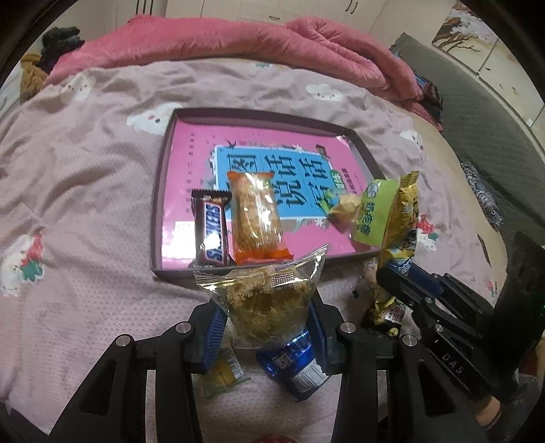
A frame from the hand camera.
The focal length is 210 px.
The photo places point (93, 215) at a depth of 167 millimetres.
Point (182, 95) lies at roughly 268 millimetres from the camera.
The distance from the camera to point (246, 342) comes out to 114 millimetres.
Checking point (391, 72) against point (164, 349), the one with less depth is point (164, 349).
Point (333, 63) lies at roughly 538 millimetres from the camera.
